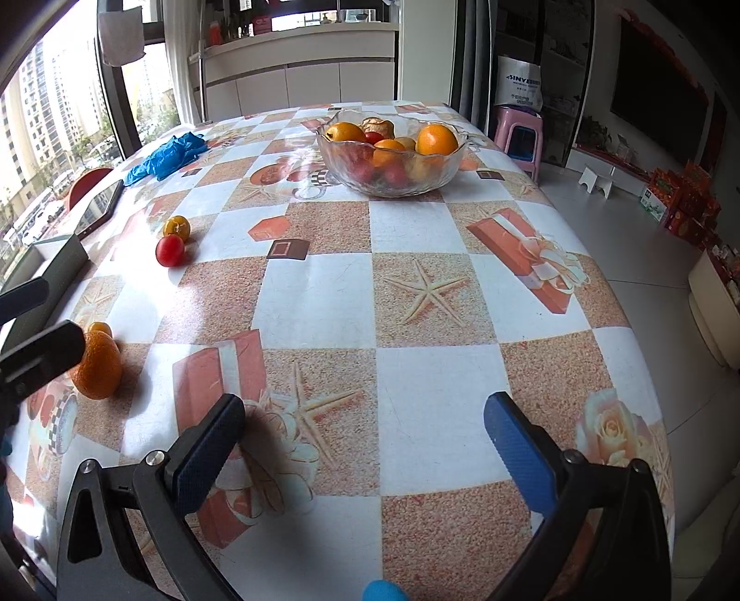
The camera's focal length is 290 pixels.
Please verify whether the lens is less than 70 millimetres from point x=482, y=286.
No
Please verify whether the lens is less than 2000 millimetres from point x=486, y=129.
Yes
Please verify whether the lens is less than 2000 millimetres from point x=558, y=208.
Yes
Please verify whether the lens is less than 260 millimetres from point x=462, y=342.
Yes
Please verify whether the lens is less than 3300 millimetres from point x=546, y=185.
Yes
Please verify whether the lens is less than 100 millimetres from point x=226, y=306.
No
